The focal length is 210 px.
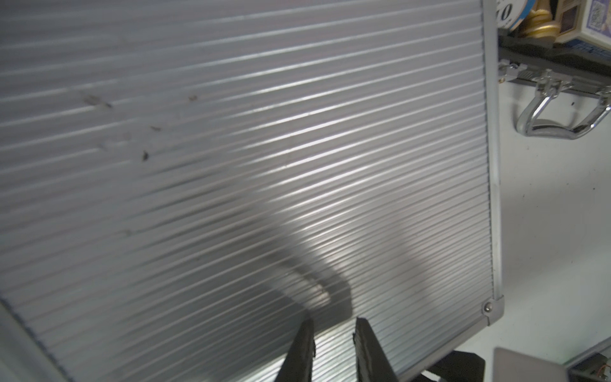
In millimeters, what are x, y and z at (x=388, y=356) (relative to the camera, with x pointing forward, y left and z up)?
(115, -40, -79)

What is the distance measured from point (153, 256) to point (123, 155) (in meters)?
0.031

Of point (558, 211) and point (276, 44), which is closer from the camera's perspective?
point (276, 44)

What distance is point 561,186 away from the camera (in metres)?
0.236

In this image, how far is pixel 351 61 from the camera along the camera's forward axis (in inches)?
3.11

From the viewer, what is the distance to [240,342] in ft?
0.309

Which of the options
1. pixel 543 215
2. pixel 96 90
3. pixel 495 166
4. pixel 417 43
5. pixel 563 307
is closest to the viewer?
pixel 96 90

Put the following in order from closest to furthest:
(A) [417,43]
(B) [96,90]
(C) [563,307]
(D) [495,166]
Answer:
(B) [96,90] < (A) [417,43] < (D) [495,166] < (C) [563,307]

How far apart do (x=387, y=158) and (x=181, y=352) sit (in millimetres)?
114

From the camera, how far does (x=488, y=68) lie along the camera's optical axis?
10.2cm

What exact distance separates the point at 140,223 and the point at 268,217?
0.131 ft

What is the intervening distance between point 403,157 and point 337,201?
3.6cm

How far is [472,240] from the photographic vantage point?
126 mm

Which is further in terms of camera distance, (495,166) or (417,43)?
(495,166)

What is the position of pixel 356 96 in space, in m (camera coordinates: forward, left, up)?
(0.082, -0.017, 0.037)

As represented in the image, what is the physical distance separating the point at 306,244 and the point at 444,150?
0.079m

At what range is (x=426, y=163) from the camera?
10.2 centimetres

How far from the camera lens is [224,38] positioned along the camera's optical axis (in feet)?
0.210

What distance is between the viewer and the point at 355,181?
0.091 metres

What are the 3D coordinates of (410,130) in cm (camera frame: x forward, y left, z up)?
(9.4, -4.3, 2.8)

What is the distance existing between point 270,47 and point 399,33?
0.052 metres

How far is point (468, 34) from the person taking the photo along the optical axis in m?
0.095
